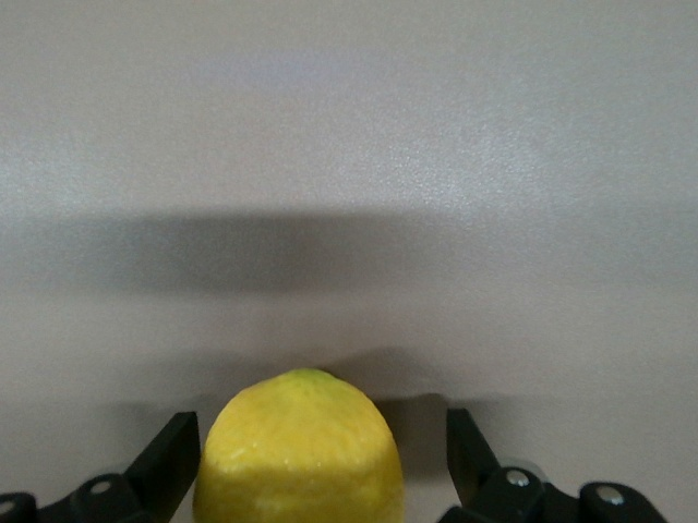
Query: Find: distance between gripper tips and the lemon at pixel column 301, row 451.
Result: The fingertips are 2.0 in from the lemon at pixel column 301, row 451.
